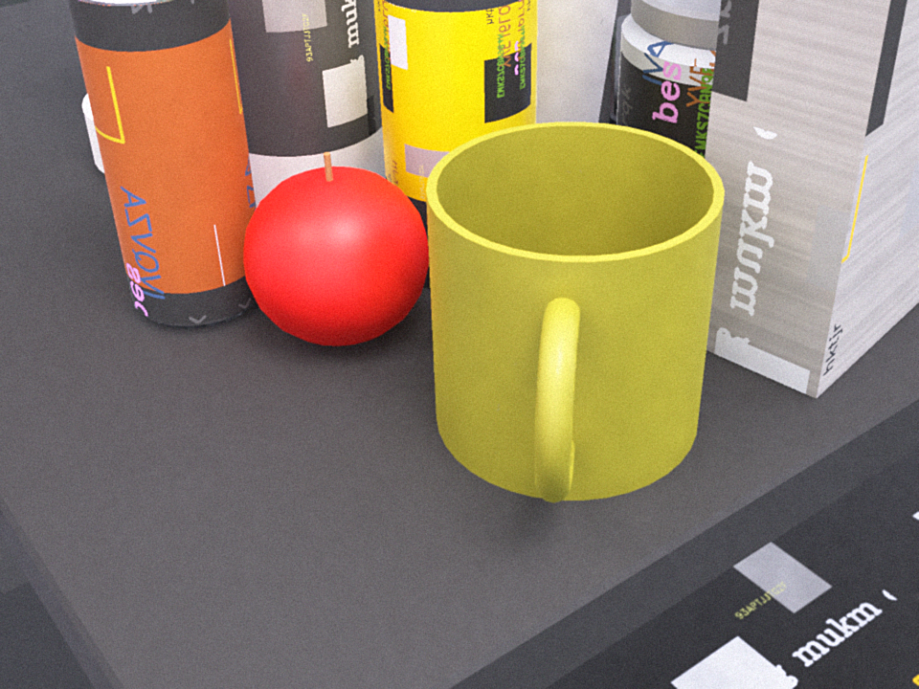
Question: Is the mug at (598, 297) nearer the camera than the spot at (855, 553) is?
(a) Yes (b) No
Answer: (a)

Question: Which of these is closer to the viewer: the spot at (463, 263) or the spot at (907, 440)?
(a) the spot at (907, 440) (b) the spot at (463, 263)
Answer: (b)

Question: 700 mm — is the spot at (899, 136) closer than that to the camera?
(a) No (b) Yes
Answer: (b)

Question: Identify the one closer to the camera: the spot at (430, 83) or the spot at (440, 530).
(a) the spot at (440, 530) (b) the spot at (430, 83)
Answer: (a)

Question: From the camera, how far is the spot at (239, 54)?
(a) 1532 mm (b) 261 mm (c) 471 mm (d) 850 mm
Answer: (c)

